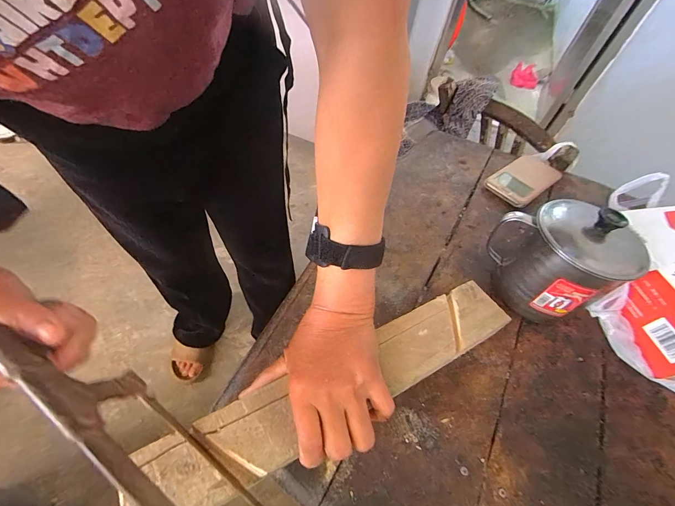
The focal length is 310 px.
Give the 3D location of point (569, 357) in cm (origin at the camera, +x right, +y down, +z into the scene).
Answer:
(25.7, 11.6, 34.9)

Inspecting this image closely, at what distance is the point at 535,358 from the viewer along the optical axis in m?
0.35

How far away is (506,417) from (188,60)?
1.342 feet

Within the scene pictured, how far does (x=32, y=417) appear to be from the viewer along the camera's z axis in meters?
0.77

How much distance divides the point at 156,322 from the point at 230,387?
77.8 cm

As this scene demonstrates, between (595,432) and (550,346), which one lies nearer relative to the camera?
(595,432)

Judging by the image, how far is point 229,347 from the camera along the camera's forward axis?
936 mm

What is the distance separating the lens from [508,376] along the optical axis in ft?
1.08

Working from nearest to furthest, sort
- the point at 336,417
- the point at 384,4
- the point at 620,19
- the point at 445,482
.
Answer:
1. the point at 384,4
2. the point at 336,417
3. the point at 445,482
4. the point at 620,19

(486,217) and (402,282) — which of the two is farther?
(486,217)

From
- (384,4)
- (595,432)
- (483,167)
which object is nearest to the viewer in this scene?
(384,4)

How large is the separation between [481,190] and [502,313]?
257 mm

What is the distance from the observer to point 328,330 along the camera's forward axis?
0.27 metres

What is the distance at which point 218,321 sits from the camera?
865 millimetres

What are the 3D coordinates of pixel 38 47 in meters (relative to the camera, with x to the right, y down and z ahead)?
(-0.153, -0.105, 0.158)

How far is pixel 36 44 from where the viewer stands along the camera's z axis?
15.6cm

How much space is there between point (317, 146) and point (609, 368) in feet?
1.27

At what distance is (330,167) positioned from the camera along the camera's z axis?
227 millimetres

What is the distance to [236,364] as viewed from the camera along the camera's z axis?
91.3cm

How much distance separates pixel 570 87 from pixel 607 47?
24.4 centimetres

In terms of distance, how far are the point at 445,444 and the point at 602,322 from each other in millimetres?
226

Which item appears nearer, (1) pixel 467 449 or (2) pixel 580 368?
(1) pixel 467 449

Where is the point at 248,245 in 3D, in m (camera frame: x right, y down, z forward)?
(-0.183, -0.015, 0.635)
